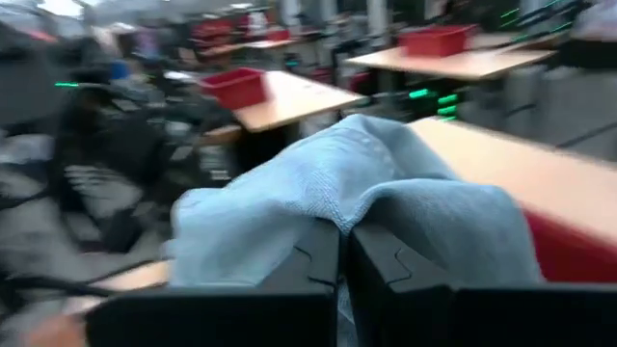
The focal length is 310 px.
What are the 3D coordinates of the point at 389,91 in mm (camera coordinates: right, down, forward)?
(954, -967, 3626)

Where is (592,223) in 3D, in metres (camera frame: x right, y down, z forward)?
(0.624, 0.106, 0.679)

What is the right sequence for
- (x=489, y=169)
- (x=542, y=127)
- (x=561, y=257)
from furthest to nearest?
(x=542, y=127), (x=489, y=169), (x=561, y=257)

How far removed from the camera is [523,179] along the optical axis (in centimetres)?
87.9

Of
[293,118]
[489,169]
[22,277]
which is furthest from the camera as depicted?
[293,118]

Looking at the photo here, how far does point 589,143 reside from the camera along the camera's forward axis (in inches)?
105.05

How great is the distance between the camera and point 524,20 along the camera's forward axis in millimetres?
3105

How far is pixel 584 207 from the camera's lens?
72.6 centimetres

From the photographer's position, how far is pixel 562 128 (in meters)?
2.923

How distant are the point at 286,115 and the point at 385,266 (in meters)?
2.103

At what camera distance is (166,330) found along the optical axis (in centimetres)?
3.6

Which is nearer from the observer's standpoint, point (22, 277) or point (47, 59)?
point (47, 59)

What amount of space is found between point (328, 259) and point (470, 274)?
0.213 ft

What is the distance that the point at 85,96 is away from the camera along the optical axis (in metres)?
0.266

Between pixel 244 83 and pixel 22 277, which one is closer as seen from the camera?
pixel 22 277

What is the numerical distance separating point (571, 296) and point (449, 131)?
1394 mm

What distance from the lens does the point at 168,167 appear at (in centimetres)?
30.7

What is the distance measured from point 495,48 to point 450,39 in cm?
42.2

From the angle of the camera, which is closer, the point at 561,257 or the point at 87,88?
the point at 87,88

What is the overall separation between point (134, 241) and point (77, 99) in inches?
5.27

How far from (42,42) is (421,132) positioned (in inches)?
50.99

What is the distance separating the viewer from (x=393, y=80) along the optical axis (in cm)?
353.0

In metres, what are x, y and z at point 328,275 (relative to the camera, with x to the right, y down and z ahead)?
(0.004, 0.020, 0.062)
